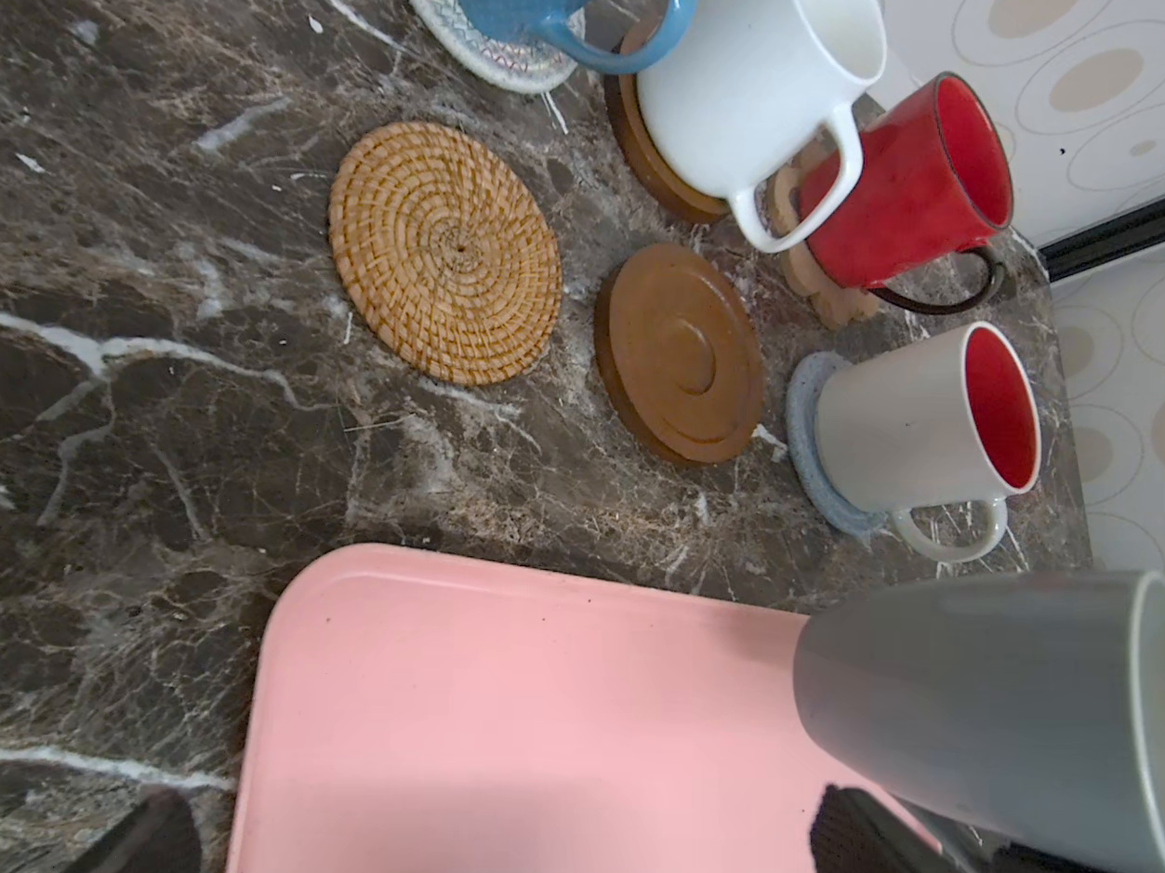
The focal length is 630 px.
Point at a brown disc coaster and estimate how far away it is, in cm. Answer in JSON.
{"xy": [677, 348], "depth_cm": 32.0}
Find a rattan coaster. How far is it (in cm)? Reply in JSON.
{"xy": [442, 239], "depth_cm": 25.9}
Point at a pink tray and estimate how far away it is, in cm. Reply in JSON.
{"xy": [535, 778], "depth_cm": 24.0}
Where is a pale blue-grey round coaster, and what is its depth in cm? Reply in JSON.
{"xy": [844, 514], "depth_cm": 37.7}
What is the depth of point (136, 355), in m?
0.197
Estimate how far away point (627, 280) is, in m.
0.303
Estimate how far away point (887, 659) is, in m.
0.215
